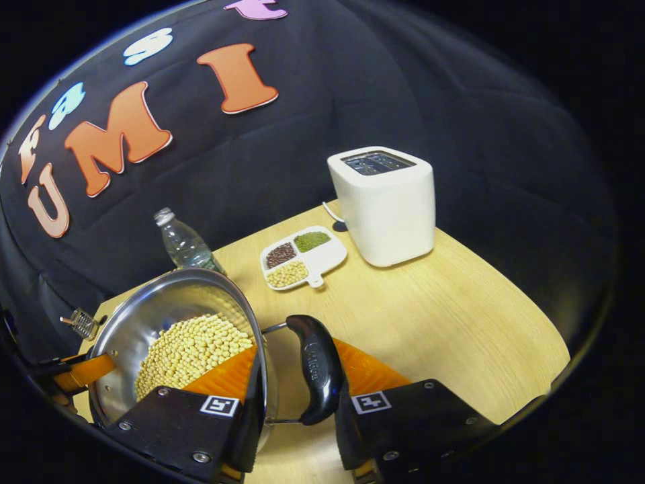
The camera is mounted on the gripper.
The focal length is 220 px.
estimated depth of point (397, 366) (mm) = 187
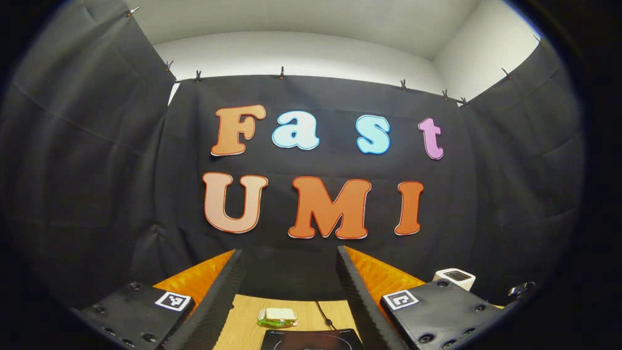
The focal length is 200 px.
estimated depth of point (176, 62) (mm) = 1897
